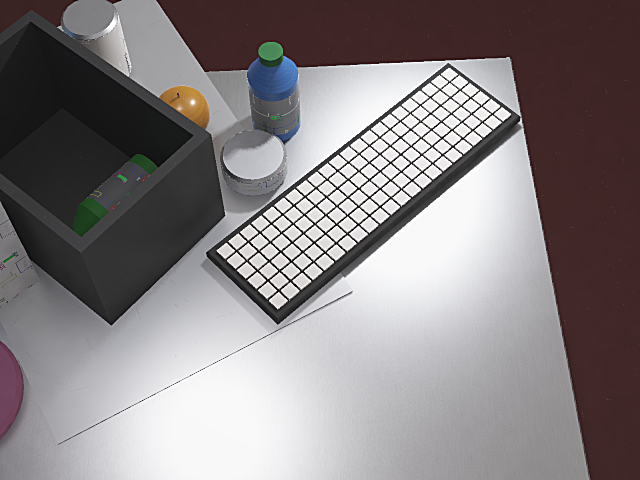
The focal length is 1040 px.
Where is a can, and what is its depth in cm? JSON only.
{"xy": [254, 162], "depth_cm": 130.6}
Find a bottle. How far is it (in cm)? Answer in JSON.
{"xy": [274, 92], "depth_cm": 128.4}
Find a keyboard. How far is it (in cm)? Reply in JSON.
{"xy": [361, 192], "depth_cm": 130.2}
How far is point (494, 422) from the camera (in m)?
1.161
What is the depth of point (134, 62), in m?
1.441
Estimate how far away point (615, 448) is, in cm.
178.8
